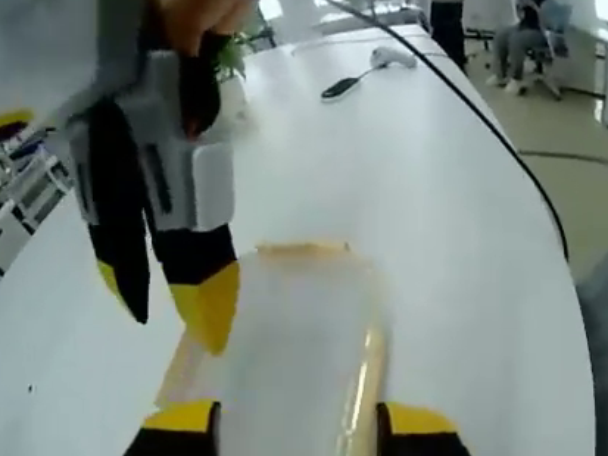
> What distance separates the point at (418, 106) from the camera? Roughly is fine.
Around 486 mm
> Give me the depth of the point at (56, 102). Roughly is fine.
Around 78 mm
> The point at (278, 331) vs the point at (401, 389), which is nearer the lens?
The point at (401, 389)
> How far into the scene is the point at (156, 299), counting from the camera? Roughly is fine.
Around 312 mm
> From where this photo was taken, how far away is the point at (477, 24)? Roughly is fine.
Around 2631 mm
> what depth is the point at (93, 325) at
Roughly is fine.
Around 311 mm
